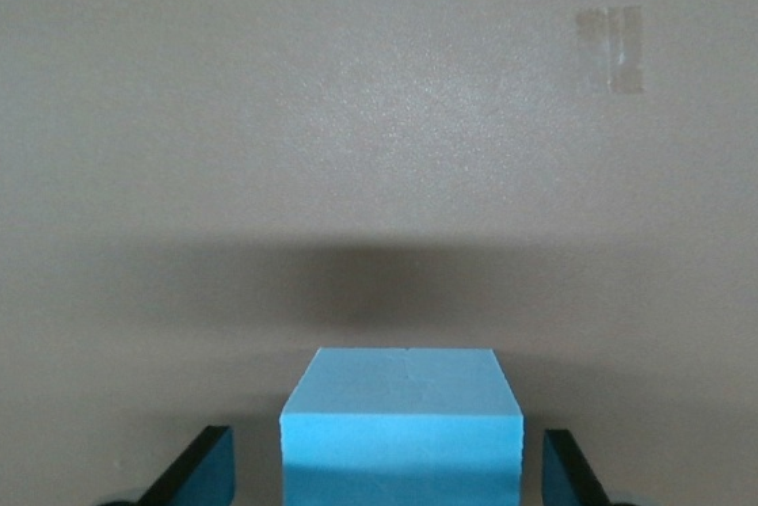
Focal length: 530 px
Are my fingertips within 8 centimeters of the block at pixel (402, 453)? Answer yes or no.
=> yes
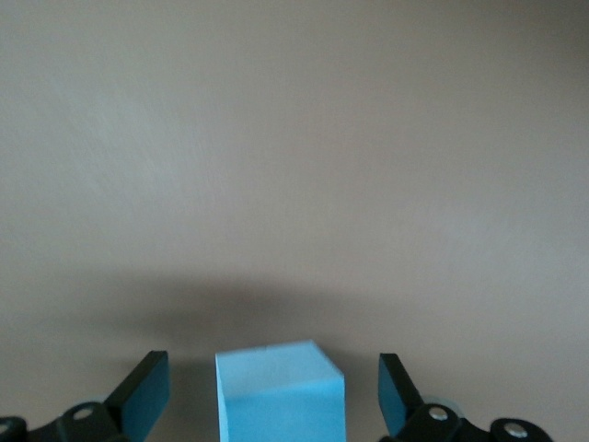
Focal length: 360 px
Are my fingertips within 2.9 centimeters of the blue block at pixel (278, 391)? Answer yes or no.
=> yes
